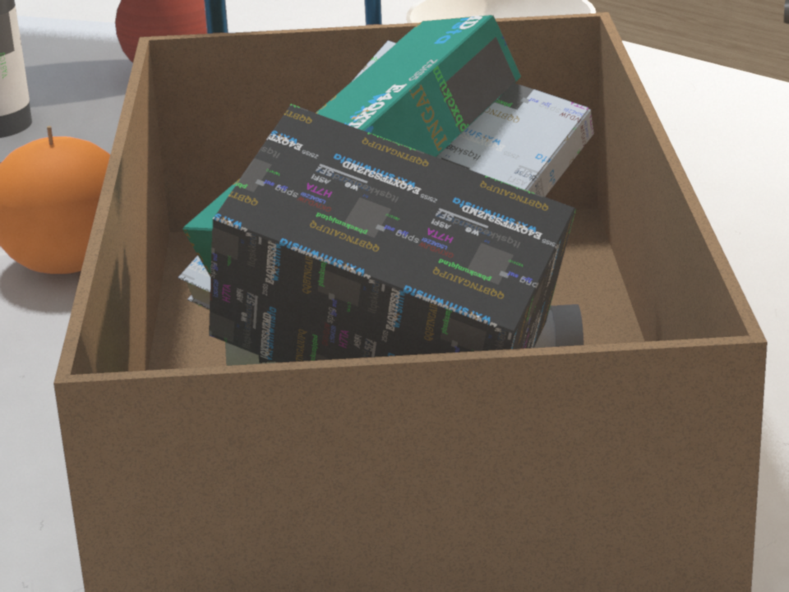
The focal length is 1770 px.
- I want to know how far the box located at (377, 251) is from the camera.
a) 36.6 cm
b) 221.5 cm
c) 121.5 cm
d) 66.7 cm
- d
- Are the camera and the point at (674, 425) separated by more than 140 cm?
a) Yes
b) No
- b
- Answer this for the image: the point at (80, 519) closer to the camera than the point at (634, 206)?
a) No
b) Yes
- b
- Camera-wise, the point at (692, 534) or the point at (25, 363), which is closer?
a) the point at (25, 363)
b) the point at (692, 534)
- b
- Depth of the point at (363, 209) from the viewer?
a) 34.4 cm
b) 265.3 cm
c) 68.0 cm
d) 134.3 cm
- c
